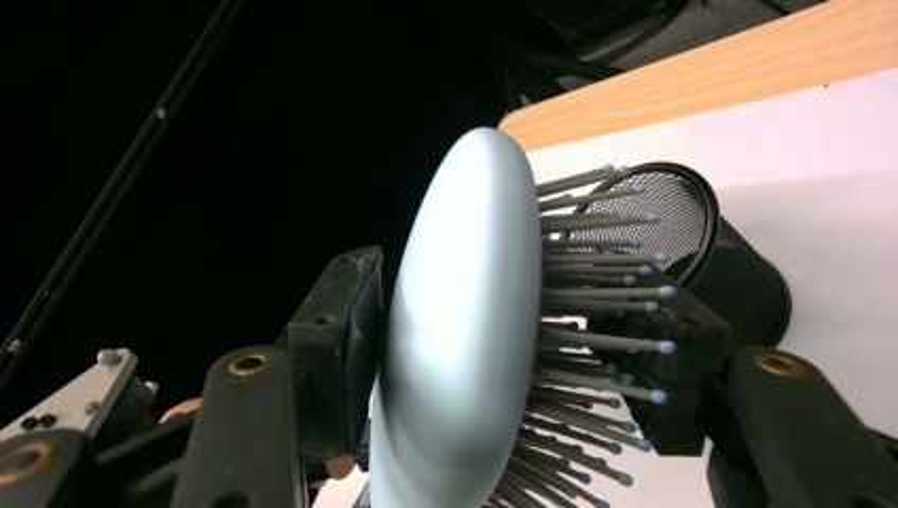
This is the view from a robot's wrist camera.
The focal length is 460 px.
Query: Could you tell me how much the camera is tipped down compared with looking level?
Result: 30°
